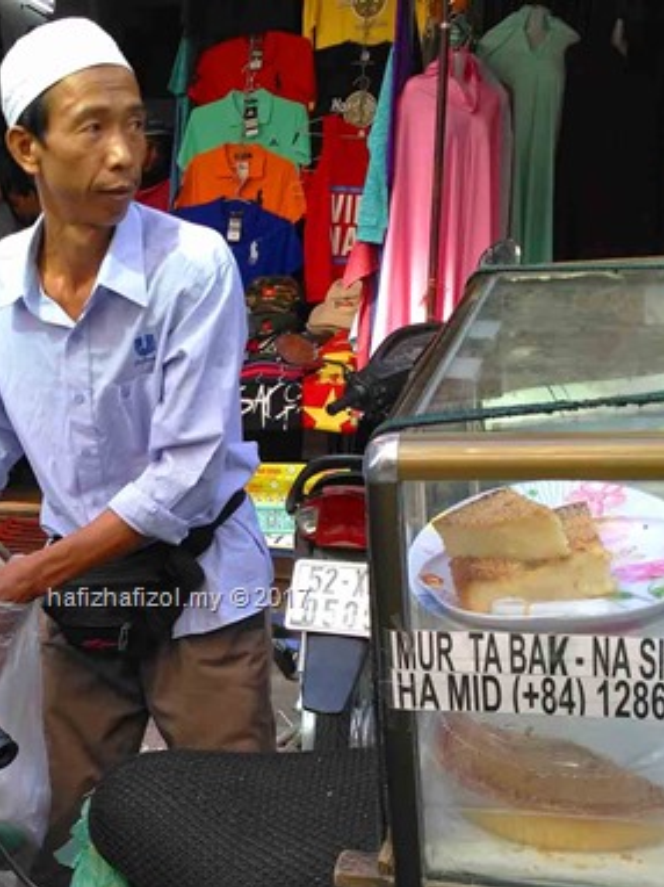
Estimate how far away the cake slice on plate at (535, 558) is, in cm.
158.4
